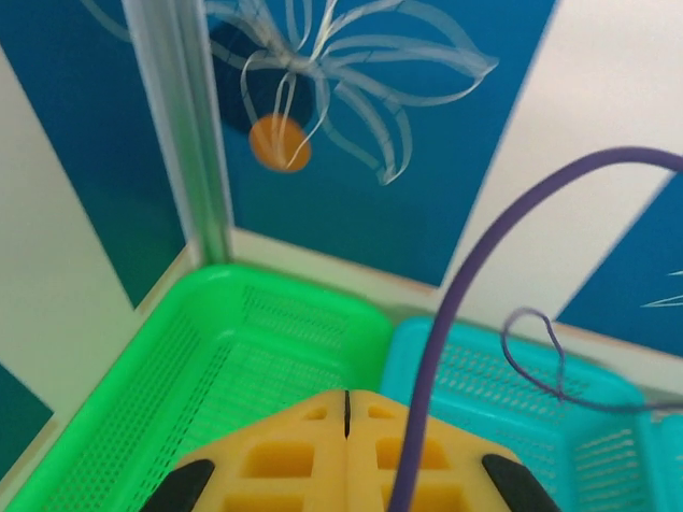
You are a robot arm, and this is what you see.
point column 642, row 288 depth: 385 mm
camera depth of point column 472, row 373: 476 mm
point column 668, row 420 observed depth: 410 mm
